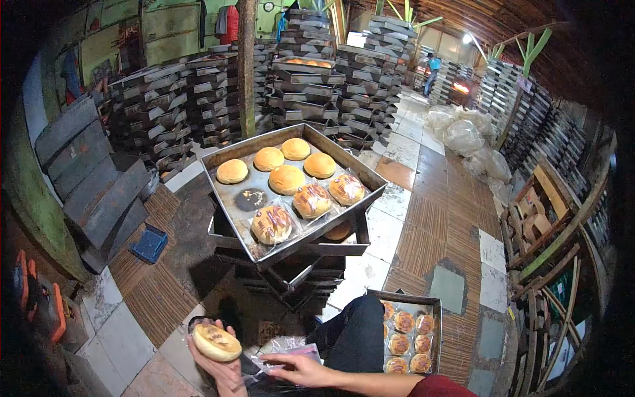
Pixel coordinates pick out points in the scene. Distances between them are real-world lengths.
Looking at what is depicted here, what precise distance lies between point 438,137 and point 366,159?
1572 millimetres

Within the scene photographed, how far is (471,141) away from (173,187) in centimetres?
333.7

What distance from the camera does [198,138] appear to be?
181.2 centimetres

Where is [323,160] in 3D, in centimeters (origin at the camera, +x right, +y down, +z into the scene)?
(3.1, -11.4, 60.0)

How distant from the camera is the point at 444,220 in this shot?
1.407m

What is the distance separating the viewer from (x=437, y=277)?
3.441 ft

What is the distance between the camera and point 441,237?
1.286 m

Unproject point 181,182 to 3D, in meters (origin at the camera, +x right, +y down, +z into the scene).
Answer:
(-1.075, -0.136, 1.394)

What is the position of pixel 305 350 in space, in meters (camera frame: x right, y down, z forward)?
(-0.022, 0.422, 0.452)

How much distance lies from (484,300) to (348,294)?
103.3cm

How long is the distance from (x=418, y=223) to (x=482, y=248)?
2.254 feet

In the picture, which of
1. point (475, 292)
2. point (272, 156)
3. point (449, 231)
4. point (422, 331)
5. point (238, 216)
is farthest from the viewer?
point (449, 231)

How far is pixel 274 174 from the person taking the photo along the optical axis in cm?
56.0

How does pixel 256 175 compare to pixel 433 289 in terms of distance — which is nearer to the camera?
pixel 256 175

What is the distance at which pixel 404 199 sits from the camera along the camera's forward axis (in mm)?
1517

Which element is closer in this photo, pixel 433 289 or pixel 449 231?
pixel 433 289

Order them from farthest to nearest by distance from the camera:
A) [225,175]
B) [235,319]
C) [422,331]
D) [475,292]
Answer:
[475,292], [235,319], [422,331], [225,175]

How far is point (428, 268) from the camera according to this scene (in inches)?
43.43

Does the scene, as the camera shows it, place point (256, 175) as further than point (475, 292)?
No

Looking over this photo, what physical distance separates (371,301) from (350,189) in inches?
14.26

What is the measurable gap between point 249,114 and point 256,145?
0.913 meters

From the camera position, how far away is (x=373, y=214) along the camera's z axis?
1.361 metres

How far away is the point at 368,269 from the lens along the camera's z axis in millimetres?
1086
